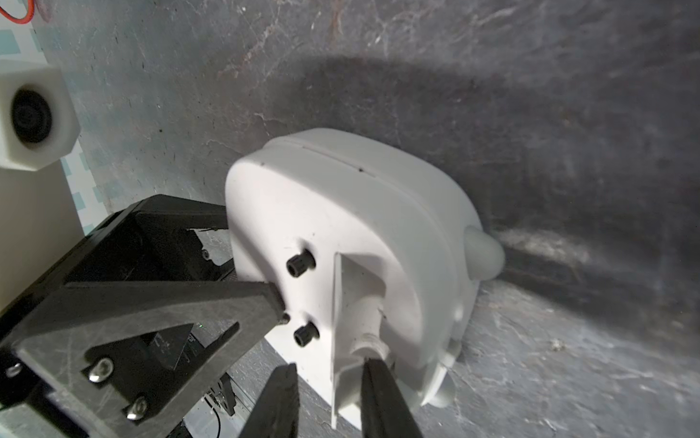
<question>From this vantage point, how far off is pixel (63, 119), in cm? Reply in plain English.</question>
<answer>The camera is separated from pixel (63, 119) by 12 centimetres.</answer>
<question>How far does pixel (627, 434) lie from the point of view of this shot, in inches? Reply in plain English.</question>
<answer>Pixel (627, 434) sits 4 inches from the camera.</answer>
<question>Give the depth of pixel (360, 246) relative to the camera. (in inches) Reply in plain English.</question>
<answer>The depth of pixel (360, 246) is 3 inches.</answer>
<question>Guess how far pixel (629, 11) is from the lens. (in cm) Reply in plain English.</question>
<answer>Along the camera's viewing axis, pixel (629, 11) is 7 centimetres out.</answer>
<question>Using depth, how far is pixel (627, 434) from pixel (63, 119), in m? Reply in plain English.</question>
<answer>The distance separating pixel (627, 434) and pixel (63, 119) is roughly 0.21 metres.</answer>
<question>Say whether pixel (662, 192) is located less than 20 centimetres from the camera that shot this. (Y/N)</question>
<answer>Y</answer>
